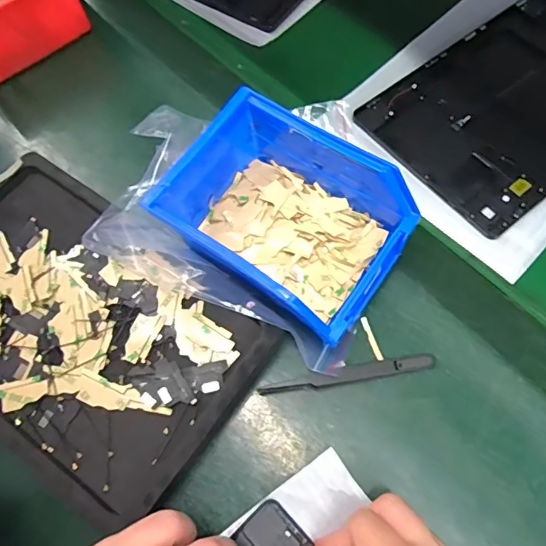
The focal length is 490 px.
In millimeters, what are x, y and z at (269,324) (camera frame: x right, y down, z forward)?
(-2, 32, 308)

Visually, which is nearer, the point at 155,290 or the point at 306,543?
the point at 306,543

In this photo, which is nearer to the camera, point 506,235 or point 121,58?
point 506,235

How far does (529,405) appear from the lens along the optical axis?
0.983 feet

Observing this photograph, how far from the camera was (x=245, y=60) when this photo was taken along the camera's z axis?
0.47 metres

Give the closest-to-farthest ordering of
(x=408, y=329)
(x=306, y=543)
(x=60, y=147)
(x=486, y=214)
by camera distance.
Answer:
(x=306, y=543) → (x=408, y=329) → (x=486, y=214) → (x=60, y=147)

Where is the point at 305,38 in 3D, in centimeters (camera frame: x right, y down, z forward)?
(3.3, -23.5, 48.3)

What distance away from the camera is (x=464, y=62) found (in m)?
0.43

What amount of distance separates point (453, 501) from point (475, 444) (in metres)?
0.04

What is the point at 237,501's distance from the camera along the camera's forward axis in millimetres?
293

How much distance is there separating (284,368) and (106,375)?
4.53 inches

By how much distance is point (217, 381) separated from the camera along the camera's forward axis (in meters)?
0.31

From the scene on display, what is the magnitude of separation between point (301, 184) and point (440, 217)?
4.23 inches

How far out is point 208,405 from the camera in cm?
29.7

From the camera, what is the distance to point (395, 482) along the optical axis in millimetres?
289

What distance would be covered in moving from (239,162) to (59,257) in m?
0.15

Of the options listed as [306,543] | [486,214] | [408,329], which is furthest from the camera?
[486,214]

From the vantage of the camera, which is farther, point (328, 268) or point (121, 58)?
point (121, 58)

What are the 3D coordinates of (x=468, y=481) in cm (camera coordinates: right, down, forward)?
(11.6, 12.4, 28.6)

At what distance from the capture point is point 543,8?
453 millimetres

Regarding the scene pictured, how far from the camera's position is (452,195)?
37.1 cm

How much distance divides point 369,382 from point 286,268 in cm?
9.2

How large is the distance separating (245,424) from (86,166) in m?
0.26
